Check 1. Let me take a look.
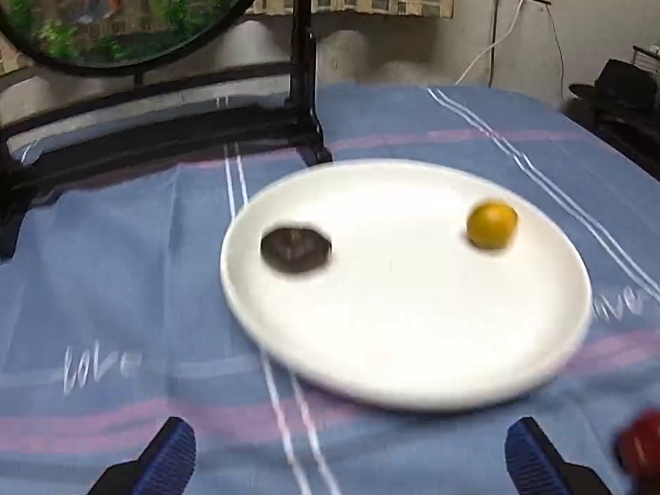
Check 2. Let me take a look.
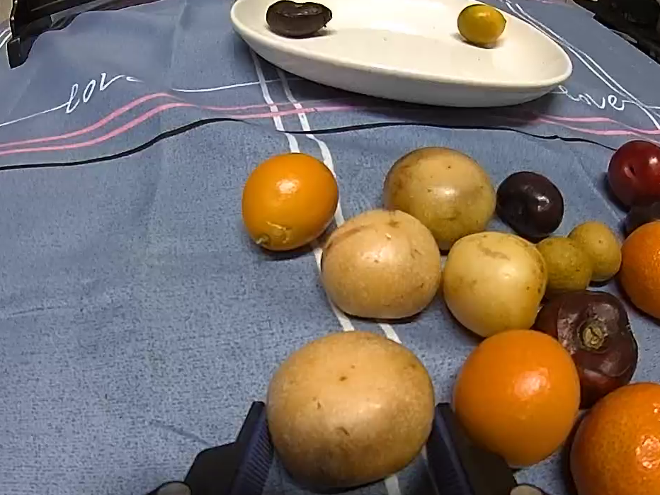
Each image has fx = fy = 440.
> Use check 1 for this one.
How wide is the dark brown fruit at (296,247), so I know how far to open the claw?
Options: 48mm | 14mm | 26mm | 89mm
48mm
